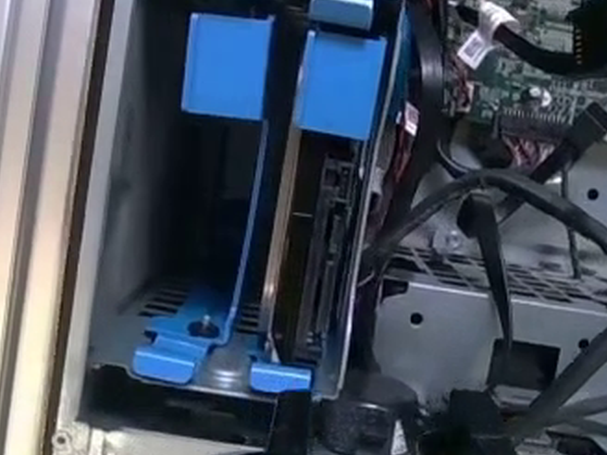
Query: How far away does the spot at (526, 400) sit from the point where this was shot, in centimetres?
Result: 25.0 centimetres
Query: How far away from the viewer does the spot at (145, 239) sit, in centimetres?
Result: 25.4 centimetres
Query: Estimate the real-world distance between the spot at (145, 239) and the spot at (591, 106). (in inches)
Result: 7.5 inches
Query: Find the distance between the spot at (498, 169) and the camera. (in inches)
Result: 13.0 inches
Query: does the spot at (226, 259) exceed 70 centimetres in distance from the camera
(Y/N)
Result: N
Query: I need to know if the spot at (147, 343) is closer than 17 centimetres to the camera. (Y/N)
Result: N
